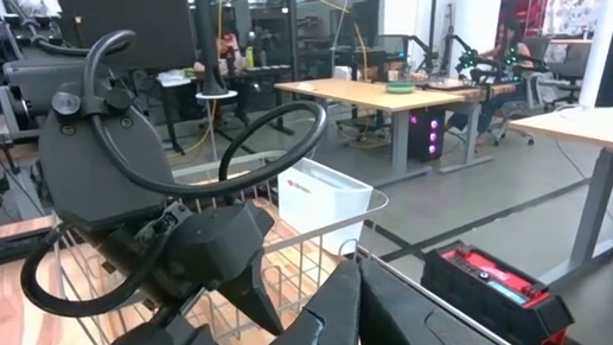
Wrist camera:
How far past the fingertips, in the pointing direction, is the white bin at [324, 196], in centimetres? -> Approximately 40.8 cm.
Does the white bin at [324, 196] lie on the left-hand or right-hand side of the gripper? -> left
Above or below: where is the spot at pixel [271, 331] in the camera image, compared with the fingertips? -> Below.
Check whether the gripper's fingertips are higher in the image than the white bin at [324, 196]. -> No.
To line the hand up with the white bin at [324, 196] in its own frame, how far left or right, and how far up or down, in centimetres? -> 2.1 cm left, 11.4 cm down.
